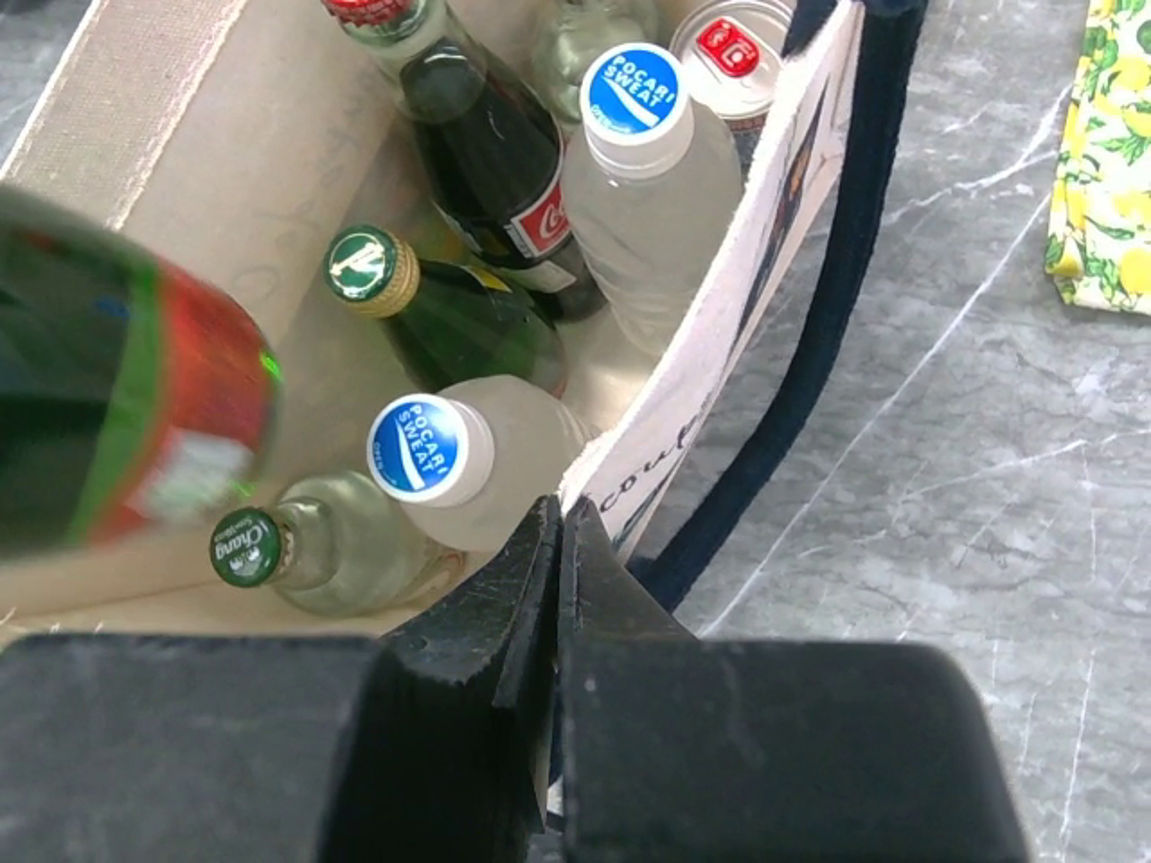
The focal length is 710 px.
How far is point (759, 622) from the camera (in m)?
0.367
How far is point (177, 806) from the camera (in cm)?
2.9
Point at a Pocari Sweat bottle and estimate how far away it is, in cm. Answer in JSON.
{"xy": [653, 180], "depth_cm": 20.8}
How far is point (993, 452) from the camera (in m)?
0.356
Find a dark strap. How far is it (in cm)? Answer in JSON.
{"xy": [889, 54], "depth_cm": 15.6}
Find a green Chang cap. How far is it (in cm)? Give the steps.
Pixel: (245, 549)
Edges: (247, 507), (247, 587)
Size in the image = 587 - 507 = 80 px
Physical size ≈ 2.7 cm
Depth = focal length * physical size / size in the image = 710 * 2.7 / 80 = 24.0 cm
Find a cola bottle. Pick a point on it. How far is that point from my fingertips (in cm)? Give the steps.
Where the fingertips would meet: at (563, 515), depth ≈ 14.9 cm
Cola bottle: at (490, 144), depth ≈ 22.9 cm
Ahead = object depth - fingertip depth = 22.9 - 14.9 = 8.0 cm
Right of the fingertips ≈ -2.7 cm
Down from the fingertips ≈ -11.0 cm
Straight-line distance = sqrt(ahead^2 + right^2 + down^2) = sqrt(8.0^2 + (-2.7)^2 + (-11.0)^2) = 13.9 cm
